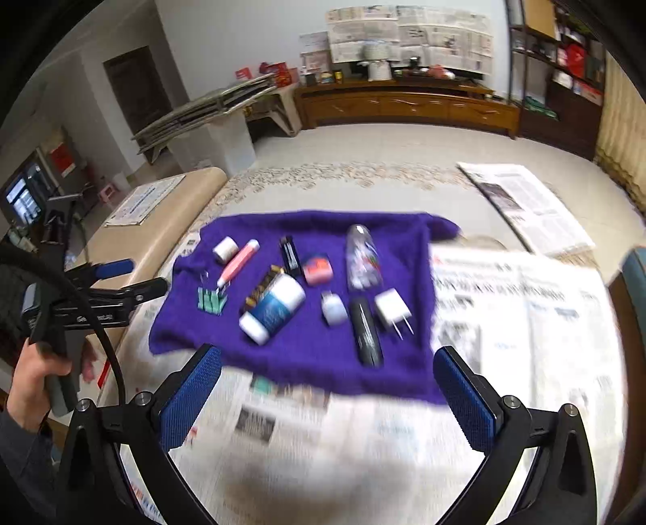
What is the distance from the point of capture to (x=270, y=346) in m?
0.262

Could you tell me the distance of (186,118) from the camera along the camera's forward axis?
1036mm

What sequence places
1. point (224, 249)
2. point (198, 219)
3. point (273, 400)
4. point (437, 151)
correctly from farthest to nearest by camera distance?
point (437, 151)
point (198, 219)
point (224, 249)
point (273, 400)

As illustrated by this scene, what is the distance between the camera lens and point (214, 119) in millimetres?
1067

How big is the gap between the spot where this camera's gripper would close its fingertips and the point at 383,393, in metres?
0.114

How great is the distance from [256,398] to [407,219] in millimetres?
277

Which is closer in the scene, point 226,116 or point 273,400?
point 273,400

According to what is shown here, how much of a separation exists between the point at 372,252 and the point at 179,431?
0.849 feet

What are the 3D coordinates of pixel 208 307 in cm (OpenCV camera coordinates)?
(-16.0, 4.3, 30.5)

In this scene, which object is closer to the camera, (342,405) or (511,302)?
(342,405)

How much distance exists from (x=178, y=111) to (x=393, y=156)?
1.320 metres

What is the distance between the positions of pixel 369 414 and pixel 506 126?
222.6 centimetres

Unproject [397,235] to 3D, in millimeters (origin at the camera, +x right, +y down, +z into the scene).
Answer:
(90, -52, 311)

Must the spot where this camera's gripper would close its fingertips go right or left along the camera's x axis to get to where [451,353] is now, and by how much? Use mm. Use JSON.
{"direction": "right", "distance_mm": 52}

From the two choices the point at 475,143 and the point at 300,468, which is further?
the point at 475,143

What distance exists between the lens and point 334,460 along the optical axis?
0.594ft

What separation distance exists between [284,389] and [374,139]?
1.714 metres

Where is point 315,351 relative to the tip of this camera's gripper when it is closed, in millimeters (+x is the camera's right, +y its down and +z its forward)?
(-13, 41, 121)

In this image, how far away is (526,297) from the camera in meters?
0.231

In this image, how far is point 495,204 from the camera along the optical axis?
338mm

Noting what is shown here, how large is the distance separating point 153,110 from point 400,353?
4560 millimetres

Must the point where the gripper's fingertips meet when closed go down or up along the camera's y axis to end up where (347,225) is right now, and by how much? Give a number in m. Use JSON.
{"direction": "up", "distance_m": 0.104}

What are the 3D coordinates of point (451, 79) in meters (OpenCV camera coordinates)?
(0.916, -1.455, 1.235)

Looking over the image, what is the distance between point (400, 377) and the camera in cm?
18.7

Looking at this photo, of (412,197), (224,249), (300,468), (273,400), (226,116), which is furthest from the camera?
(226,116)

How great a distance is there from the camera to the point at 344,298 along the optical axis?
0.283 metres

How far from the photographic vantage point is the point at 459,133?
146.5cm
